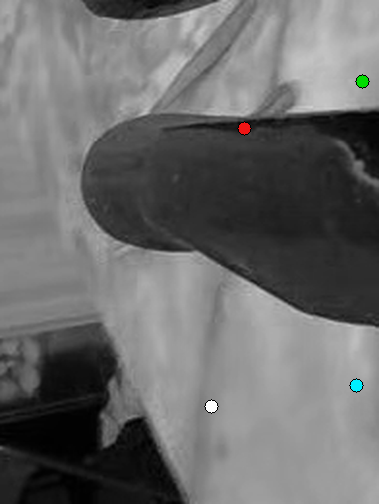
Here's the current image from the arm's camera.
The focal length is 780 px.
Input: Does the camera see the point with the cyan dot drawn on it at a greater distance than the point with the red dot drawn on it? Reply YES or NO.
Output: YES
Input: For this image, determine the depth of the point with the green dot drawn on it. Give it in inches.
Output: about 10.7 inches
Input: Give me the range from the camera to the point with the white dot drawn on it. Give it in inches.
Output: about 16.7 inches
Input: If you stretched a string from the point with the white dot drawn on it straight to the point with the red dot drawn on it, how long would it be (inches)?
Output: about 14.4 inches
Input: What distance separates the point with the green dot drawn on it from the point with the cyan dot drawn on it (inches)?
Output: about 4.5 inches
